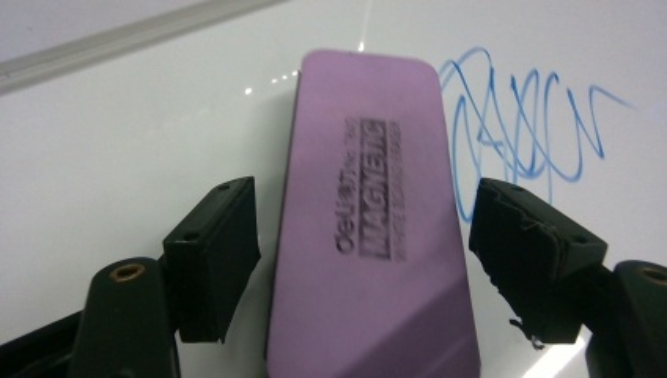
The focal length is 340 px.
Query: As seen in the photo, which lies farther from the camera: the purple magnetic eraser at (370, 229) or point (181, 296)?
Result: The purple magnetic eraser at (370, 229) is the farther one.
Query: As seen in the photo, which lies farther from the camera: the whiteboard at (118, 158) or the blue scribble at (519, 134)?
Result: The blue scribble is the farther one.
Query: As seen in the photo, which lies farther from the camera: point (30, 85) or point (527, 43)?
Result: Point (527, 43) is the farther one.
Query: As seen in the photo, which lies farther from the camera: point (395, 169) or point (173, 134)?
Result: Point (173, 134) is the farther one.
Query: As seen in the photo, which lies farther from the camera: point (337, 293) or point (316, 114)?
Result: Point (316, 114) is the farther one.
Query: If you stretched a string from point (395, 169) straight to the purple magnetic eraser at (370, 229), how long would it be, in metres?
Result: About 0.022 metres, straight-line.
